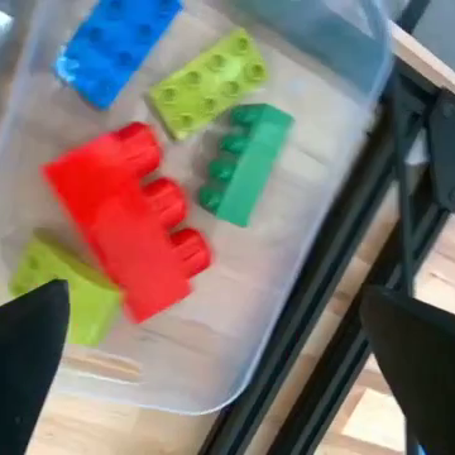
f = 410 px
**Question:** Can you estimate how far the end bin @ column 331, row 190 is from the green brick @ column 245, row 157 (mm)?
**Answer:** 90 mm

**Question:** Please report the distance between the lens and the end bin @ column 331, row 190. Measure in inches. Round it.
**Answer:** 11 in

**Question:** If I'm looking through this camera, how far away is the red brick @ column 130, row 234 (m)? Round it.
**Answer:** 0.20 m

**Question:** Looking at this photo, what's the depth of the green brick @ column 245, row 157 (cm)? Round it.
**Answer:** 21 cm

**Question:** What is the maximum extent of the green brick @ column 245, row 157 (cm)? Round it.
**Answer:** 6 cm

